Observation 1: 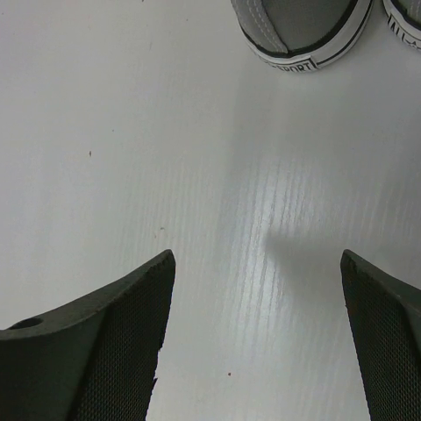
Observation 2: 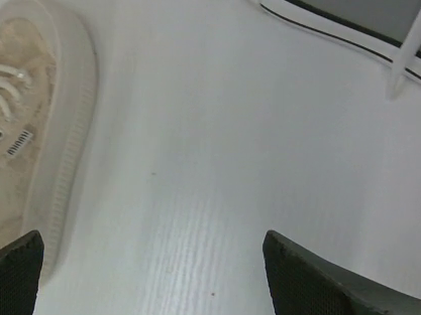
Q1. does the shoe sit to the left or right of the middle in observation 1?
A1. Right.

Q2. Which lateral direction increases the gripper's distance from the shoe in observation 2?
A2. Right.

